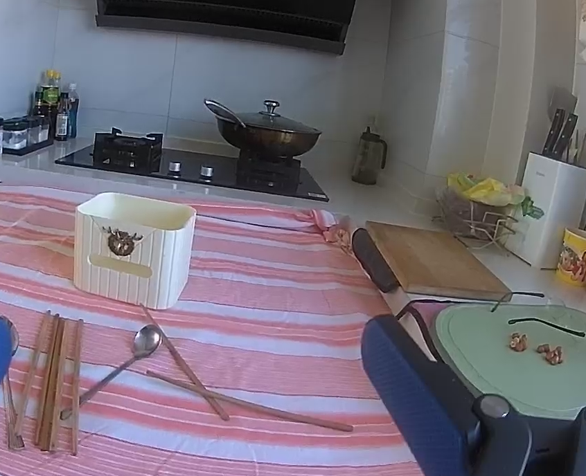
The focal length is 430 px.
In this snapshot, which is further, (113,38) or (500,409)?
(113,38)

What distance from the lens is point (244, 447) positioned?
37.7cm

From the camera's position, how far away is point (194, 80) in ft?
4.656

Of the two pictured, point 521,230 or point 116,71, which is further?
point 116,71

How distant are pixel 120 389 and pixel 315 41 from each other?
4.187 feet

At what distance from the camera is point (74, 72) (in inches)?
52.49

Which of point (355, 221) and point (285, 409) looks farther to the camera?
point (355, 221)

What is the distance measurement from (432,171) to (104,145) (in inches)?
37.05

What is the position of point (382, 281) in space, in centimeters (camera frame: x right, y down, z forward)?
(15.6, 7.7, 72.8)

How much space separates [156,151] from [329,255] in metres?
0.675

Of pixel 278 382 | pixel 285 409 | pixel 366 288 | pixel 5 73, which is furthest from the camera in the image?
pixel 5 73

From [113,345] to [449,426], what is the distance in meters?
0.472

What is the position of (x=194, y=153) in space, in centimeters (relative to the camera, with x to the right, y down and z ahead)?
(-33.3, -28.8, 141.1)

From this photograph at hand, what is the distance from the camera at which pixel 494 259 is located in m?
0.901

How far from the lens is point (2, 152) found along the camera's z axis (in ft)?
3.175

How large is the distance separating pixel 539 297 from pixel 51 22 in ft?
5.439

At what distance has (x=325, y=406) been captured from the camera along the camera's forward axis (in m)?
0.458

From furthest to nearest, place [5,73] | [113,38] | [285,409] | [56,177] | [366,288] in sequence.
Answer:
[113,38] > [5,73] > [56,177] > [366,288] > [285,409]

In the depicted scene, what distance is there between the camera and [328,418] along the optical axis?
0.440m

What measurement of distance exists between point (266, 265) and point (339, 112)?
36.10 inches

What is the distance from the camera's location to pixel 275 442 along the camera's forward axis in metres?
0.392

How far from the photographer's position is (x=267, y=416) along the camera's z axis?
0.428m

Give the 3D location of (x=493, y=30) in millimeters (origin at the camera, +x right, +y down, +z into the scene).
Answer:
(608, -548, 1012)
